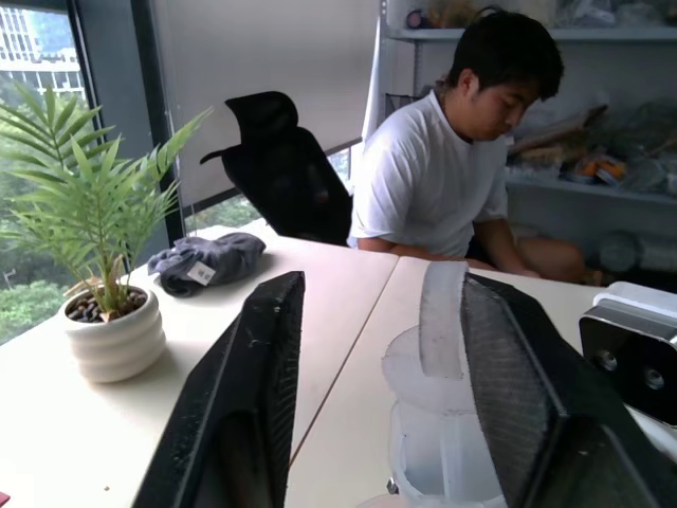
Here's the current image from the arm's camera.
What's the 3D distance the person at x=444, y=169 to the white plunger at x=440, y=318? ~36.3 in
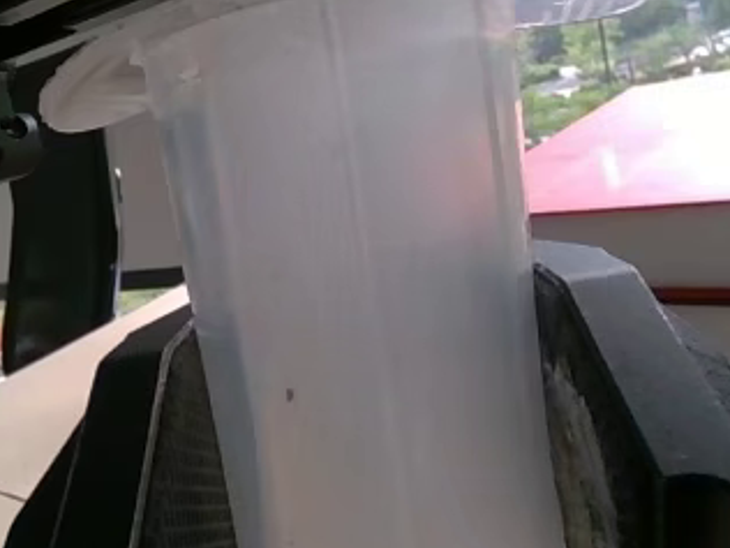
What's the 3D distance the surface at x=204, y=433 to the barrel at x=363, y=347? ~0.8 in
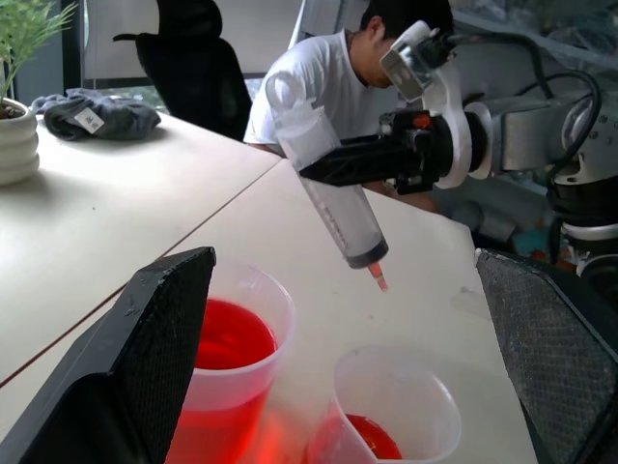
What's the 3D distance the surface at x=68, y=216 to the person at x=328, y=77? ~27.9 in
